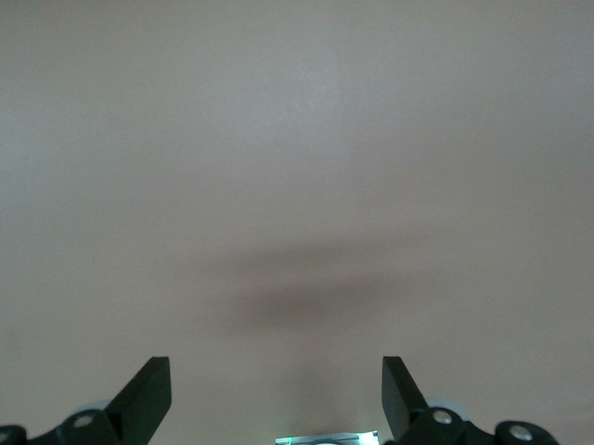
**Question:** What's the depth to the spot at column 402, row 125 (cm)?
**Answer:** 56.7

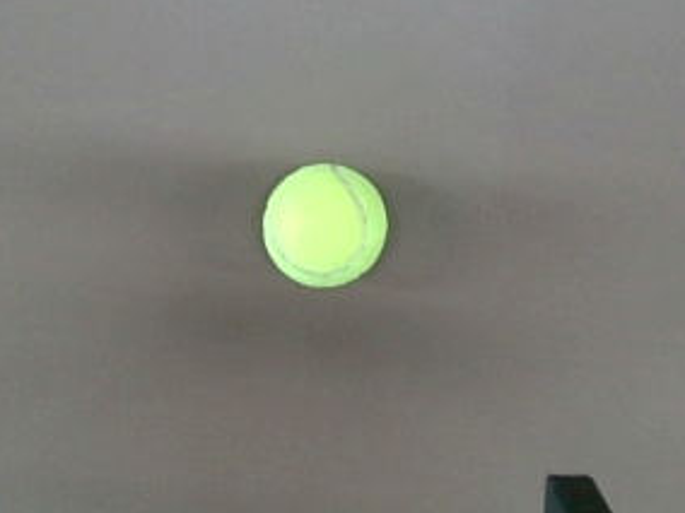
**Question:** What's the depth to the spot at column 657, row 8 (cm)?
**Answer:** 50.1

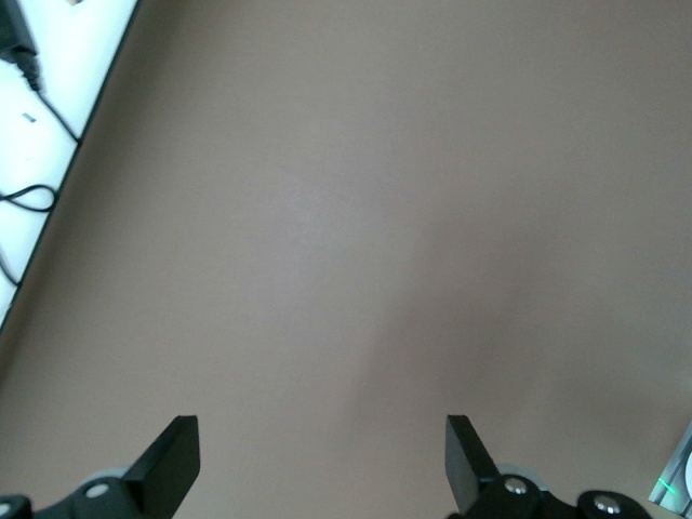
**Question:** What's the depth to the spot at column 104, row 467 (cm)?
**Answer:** 59.0

